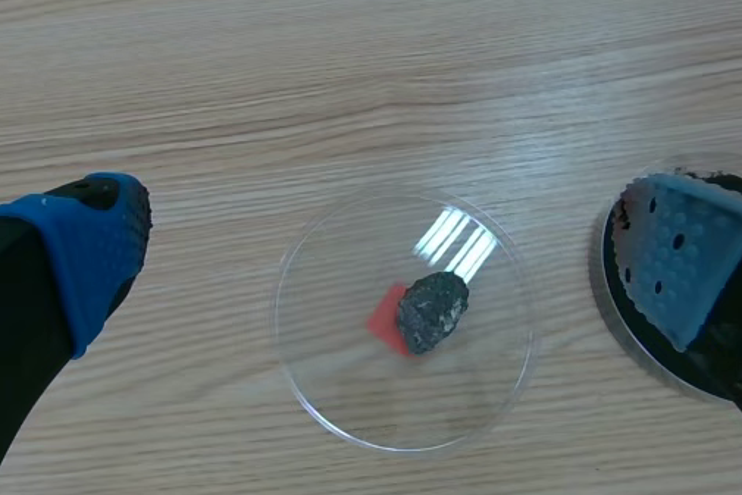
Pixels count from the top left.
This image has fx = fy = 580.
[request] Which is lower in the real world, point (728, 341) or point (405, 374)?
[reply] Point (405, 374)
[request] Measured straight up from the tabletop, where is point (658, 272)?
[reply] ~11.3 centimetres
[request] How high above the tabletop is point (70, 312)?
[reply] ~12.1 centimetres
